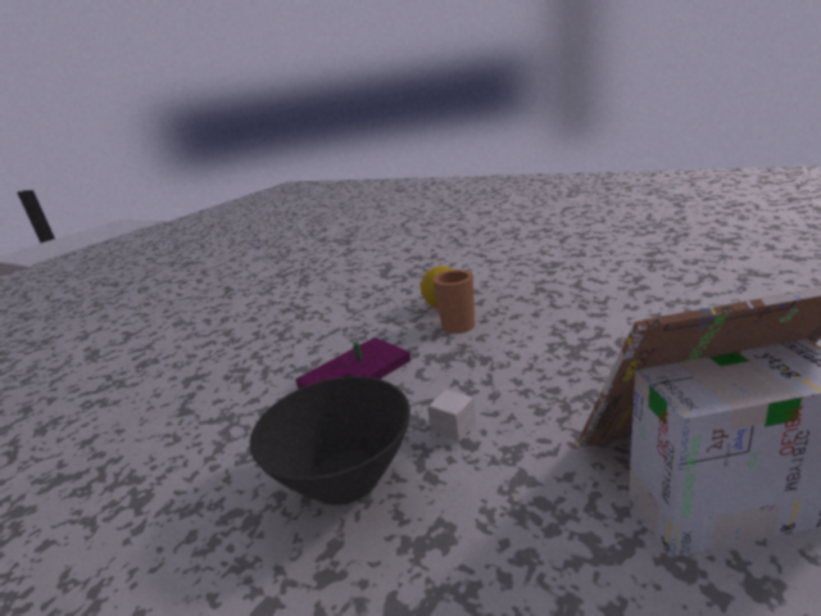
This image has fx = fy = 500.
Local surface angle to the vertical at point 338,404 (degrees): 29
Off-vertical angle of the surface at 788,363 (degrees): 90
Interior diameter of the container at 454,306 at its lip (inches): 1.1
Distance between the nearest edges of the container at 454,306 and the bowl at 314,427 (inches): 5.4
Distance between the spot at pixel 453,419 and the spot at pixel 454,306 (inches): 5.7
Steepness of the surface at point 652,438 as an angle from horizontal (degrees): 90
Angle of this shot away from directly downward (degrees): 66
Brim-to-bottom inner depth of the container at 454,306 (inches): 1.6
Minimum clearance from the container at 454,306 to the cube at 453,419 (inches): 4.6
